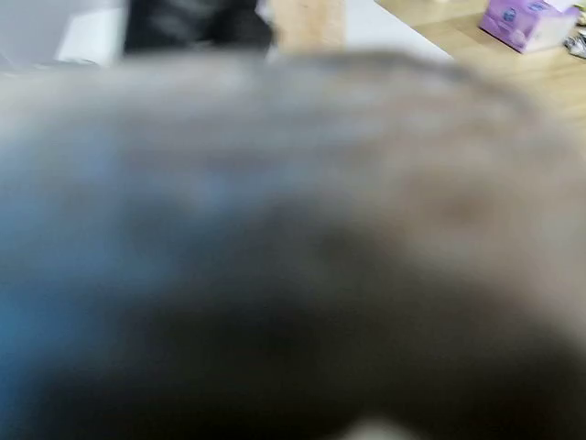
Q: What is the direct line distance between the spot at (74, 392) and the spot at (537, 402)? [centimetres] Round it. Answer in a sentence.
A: I get 9 centimetres.
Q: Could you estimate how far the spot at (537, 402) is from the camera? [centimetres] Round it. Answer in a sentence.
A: The depth is 5 centimetres.
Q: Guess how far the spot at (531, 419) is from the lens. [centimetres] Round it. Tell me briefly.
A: About 5 centimetres.
